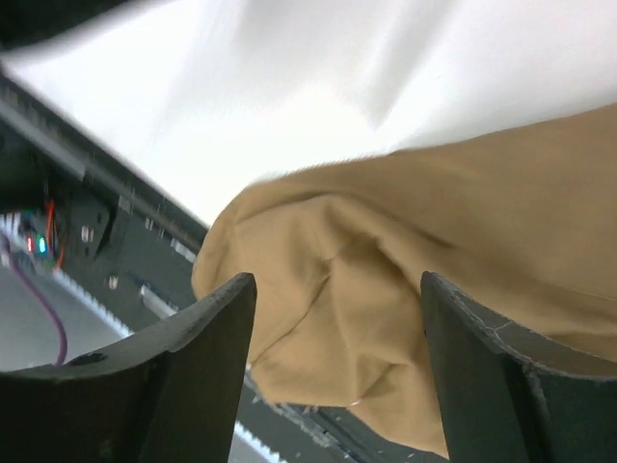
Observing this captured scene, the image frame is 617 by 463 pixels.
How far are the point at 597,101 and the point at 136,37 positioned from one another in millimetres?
363

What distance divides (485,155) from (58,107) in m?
0.40

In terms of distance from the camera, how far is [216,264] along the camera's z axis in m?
0.36

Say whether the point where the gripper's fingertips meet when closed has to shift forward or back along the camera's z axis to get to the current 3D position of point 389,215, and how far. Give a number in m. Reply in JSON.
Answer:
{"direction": "forward", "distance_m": 0.114}

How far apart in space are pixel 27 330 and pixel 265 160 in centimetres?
36.9

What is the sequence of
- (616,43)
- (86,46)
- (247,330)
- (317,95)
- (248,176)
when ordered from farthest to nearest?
(86,46), (248,176), (317,95), (616,43), (247,330)

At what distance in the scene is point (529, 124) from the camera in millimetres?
263

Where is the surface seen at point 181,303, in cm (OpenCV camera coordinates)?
(-11.8, 6.8, 40.1)

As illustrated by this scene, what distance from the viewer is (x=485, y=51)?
10.47 inches

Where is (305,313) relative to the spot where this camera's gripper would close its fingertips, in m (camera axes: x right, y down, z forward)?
(-0.012, 0.043, 0.158)

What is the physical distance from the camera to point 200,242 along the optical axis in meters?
0.38

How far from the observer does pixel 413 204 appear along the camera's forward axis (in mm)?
269

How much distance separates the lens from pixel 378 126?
0.994 ft

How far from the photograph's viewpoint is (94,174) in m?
0.42

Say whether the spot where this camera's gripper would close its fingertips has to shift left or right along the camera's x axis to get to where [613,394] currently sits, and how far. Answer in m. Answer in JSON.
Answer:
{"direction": "right", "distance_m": 0.023}

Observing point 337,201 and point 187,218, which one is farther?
point 187,218

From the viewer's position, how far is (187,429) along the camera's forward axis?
0.09 m

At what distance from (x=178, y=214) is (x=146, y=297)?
9.3 cm

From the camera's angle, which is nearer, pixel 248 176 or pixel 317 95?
pixel 317 95

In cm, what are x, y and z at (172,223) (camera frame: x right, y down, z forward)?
(-12.5, -0.7, 39.5)

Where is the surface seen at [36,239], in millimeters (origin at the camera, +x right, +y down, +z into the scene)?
(-285, 9, 459)

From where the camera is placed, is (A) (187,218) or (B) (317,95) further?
(A) (187,218)

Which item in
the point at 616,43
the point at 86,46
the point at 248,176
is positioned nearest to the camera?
the point at 616,43

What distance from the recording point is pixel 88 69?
15.77 inches

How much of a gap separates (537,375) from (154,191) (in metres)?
0.39

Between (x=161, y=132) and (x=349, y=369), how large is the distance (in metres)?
0.26

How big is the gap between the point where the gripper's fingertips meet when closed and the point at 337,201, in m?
0.13
